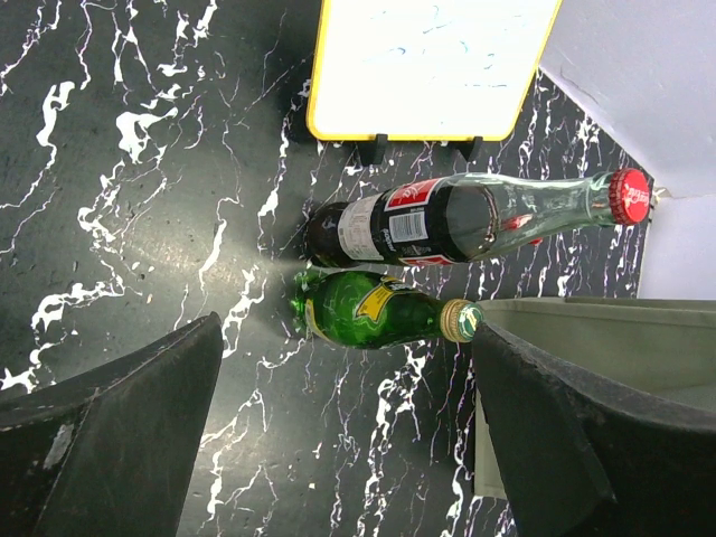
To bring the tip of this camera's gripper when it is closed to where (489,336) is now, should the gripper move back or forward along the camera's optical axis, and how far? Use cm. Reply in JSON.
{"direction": "back", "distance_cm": 2.1}

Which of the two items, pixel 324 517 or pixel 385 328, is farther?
pixel 324 517

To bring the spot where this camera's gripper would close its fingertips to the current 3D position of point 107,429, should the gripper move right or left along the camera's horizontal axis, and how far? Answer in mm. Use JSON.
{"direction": "left", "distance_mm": 44}

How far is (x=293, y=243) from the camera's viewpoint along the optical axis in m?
0.42

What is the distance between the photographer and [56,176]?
1.030 feet

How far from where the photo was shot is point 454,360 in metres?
0.54

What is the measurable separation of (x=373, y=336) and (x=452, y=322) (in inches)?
2.92

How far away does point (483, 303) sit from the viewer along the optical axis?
21.81 inches

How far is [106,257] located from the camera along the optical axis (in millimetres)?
331

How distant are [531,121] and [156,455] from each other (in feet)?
2.16

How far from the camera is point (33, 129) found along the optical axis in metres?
0.31

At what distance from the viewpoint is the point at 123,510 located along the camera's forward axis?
0.289ft

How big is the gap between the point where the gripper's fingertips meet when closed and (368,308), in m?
0.18

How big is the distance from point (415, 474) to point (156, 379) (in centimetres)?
46.5

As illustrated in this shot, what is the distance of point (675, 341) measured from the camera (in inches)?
15.15

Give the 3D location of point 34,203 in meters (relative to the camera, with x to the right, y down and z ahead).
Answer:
(-0.224, -0.049, 0.307)

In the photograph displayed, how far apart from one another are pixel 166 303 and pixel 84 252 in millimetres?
70

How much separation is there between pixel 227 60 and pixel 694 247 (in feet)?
2.90

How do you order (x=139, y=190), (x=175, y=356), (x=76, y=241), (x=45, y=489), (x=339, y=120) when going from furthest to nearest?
(x=339, y=120), (x=139, y=190), (x=76, y=241), (x=175, y=356), (x=45, y=489)

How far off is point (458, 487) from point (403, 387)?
0.16m

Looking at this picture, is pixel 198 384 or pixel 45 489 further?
pixel 198 384

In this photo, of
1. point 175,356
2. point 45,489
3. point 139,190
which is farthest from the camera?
point 139,190

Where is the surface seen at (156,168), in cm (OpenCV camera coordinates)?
(-15.6, -8.3, 35.1)

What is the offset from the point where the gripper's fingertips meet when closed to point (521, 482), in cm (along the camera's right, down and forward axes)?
(4.2, 3.1, -4.7)

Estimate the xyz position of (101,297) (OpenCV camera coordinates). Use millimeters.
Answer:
(-188, 19, 329)

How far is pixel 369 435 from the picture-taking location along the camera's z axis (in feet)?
1.52

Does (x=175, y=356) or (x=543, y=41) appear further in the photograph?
(x=543, y=41)
